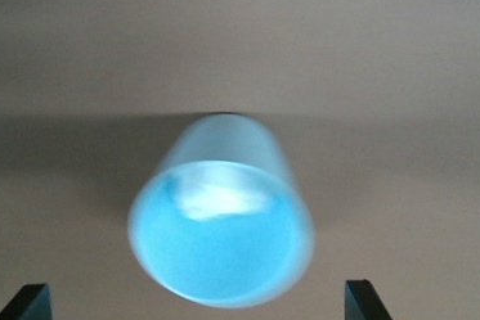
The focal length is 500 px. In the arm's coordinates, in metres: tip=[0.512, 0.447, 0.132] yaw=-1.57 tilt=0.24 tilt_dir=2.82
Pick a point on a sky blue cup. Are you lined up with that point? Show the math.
Sky blue cup: at (218, 246)
Where the gripper would land: (230, 130)
Offset right in the image: about -0.003 m
Offset up in the image: about -0.042 m
Image right, in the arm's axes = (cos(yaw), sin(yaw)) = (cos(-1.57), sin(-1.57)) = (0.001, -1.000)
Image up, in the arm's axes = (-sin(yaw), cos(yaw)) = (1.000, 0.001)
Move = offset right * image right + offset up * image up = -0.003 * (0.001, -1.000) + (-0.042) * (1.000, 0.001) = (-0.042, 0.003) m
Target = tip + move = (0.512, 0.447) + (-0.042, 0.003) = (0.470, 0.450) m
Distance to move = sqrt((-0.042)^2 + 0.003^2) = 0.042 m
Lined up (within 0.02 m)? 0.042 >= 0.02, so no
